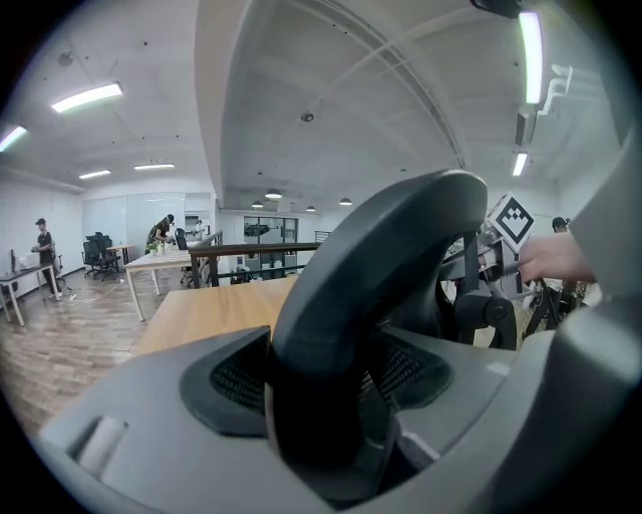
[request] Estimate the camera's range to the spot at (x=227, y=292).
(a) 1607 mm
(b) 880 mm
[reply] (b)
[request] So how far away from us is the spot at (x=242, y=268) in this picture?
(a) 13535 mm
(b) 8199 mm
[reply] (b)
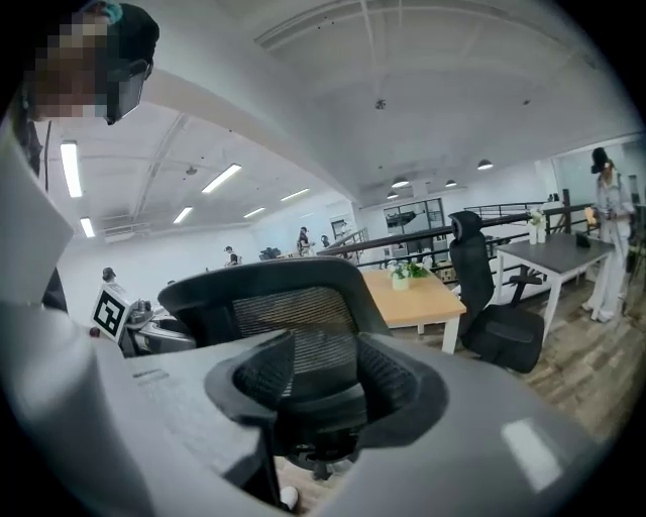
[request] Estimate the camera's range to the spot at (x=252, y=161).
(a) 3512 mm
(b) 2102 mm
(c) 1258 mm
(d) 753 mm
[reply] (a)
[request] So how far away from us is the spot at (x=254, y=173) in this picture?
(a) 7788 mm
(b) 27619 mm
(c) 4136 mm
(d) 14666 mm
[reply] (c)
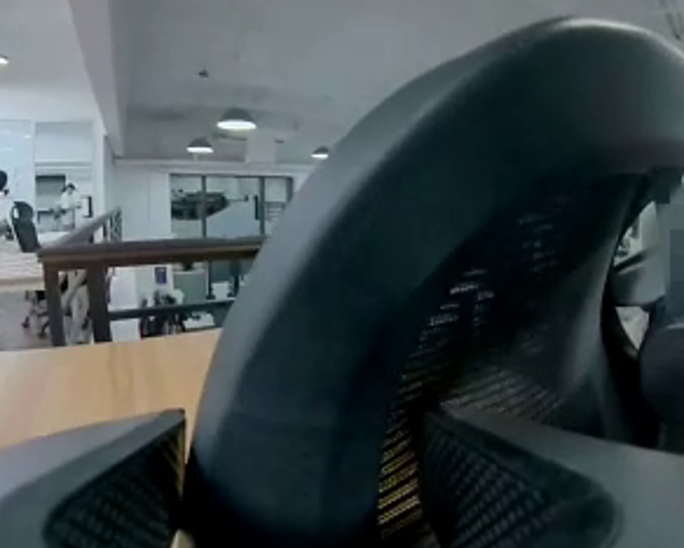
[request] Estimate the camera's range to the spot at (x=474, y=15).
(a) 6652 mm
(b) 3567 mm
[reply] (b)
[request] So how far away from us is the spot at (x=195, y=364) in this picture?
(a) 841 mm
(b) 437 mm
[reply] (a)
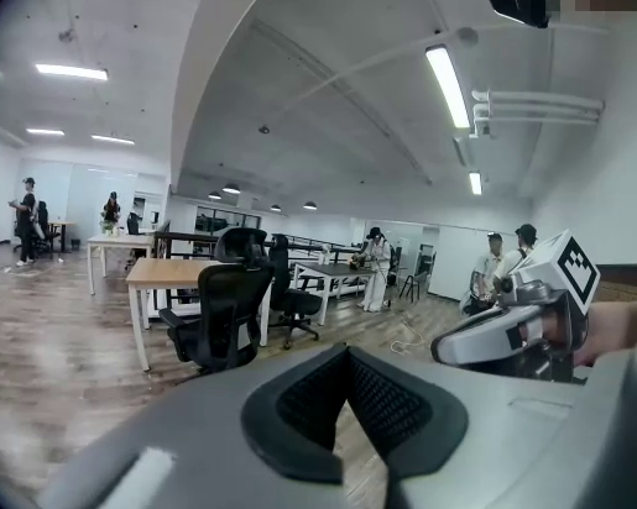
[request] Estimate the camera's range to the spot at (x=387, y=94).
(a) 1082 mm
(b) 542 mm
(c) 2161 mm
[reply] (c)
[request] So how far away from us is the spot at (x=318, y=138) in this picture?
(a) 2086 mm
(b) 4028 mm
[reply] (b)
